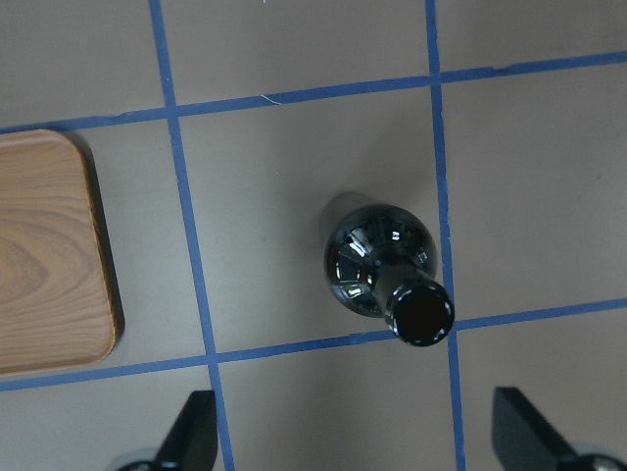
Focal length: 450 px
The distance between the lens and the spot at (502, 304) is 45.7 cm.
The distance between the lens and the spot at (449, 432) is 47.9 cm.
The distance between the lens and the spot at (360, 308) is 28.0 cm.
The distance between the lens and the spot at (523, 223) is 44.4 cm.
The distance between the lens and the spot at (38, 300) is 43.8 cm.
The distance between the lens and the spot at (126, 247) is 43.4 cm.
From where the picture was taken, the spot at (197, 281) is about 44.2 cm away.
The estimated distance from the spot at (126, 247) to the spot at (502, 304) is 37.3 cm.
